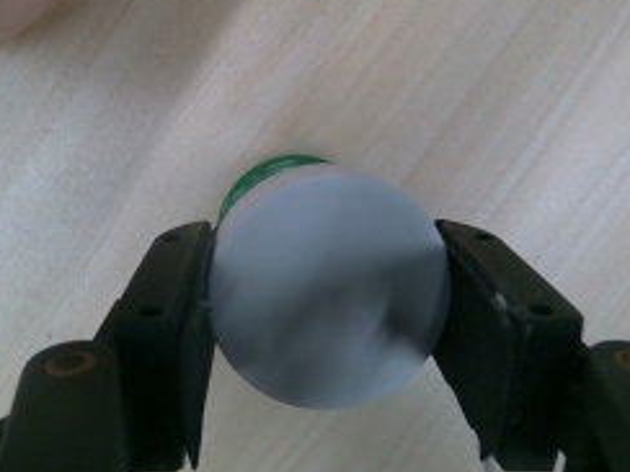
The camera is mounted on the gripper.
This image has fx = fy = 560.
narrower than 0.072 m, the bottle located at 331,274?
yes
